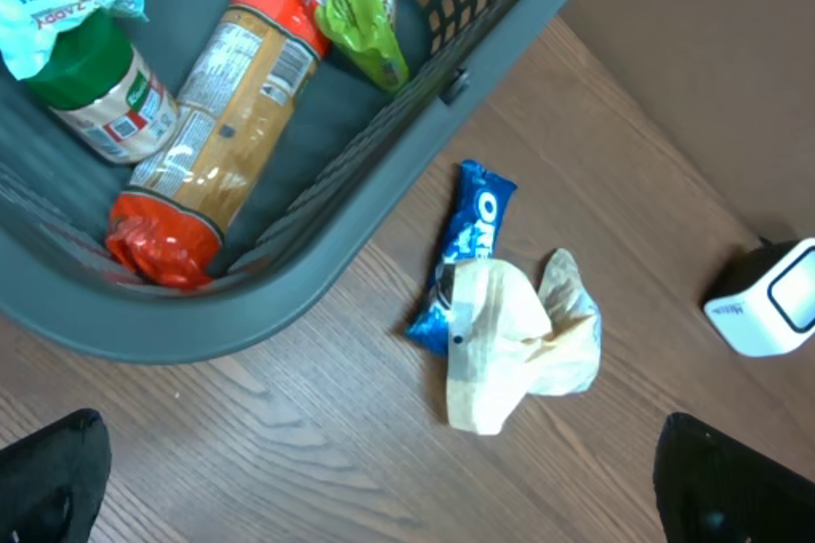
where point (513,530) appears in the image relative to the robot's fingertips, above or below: below
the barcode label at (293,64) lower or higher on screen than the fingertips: higher
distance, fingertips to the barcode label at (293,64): 15.4 in
